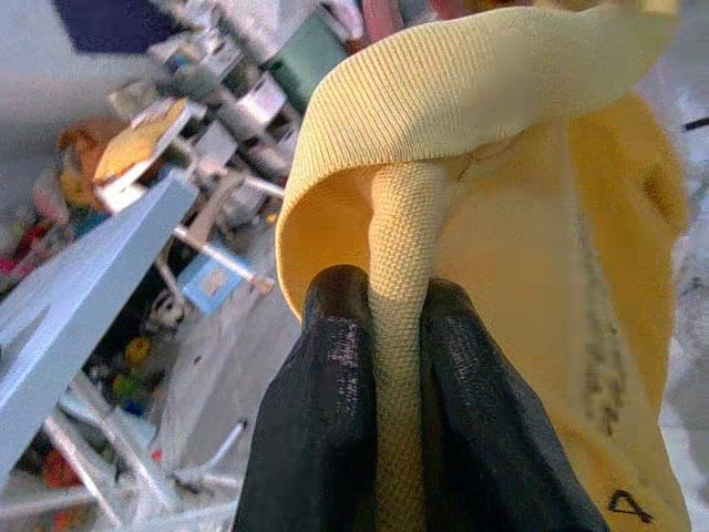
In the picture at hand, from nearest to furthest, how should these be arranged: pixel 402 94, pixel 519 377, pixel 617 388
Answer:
pixel 519 377 < pixel 402 94 < pixel 617 388

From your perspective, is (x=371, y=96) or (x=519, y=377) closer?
(x=519, y=377)

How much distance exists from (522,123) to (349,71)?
0.040m

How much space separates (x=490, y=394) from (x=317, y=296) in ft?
0.106

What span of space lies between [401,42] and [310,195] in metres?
0.036

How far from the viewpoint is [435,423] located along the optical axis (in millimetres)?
64

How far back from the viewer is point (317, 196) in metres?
0.094

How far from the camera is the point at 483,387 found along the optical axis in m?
0.062

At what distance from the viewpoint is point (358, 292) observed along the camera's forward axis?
7.9 centimetres

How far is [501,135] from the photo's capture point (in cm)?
9.5

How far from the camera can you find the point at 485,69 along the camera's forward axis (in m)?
0.090

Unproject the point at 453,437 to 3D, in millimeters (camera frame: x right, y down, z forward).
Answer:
(13, 23, 60)

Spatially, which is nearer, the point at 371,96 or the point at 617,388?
the point at 371,96

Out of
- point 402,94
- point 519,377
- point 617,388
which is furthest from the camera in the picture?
point 617,388

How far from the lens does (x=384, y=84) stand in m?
0.087

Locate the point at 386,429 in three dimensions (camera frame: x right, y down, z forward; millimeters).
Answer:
(4, 25, 69)

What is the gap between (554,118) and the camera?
10.9 cm

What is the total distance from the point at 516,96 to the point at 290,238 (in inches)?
2.27

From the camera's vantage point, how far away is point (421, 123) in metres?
0.084

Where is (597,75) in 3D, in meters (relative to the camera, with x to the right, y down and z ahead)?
(0.060, -0.048, 0.113)

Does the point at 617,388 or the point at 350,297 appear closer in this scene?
the point at 350,297

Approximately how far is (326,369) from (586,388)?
12.0cm

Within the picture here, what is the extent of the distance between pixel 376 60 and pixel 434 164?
0.96 inches
